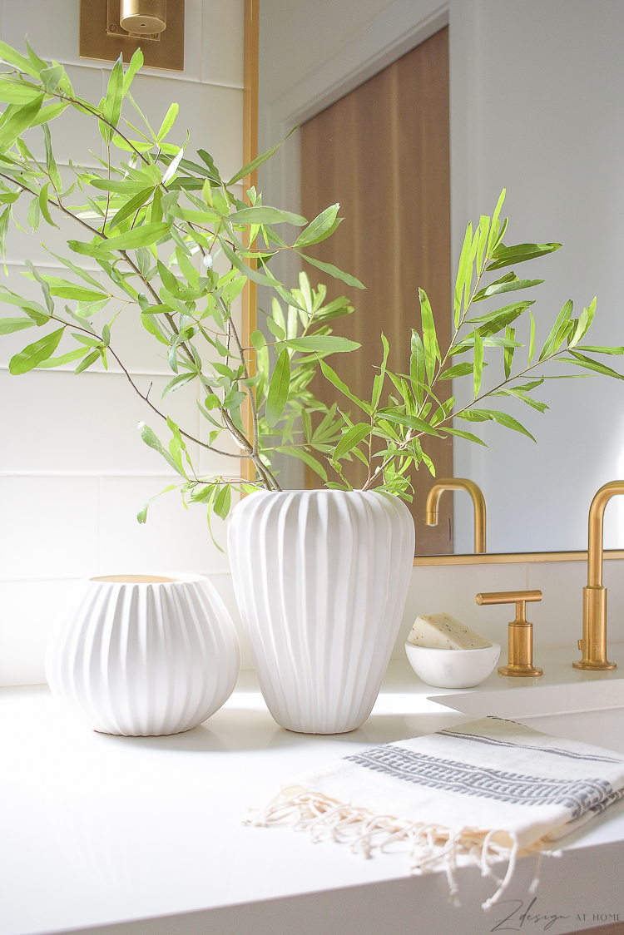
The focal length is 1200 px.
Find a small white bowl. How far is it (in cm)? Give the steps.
Position in the image: (453, 665)
Edges: (410, 664), (495, 665)
Size in the image = √((495 - 410)² + (665 - 664)²) = 85 px
Physical size ≈ 9.7 cm
Depth = focal length · physical size / size in the image = 1200 · 9.7 / 85 = 136.9 cm
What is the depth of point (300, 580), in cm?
110.6
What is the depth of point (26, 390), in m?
1.375
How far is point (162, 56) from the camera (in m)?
1.430
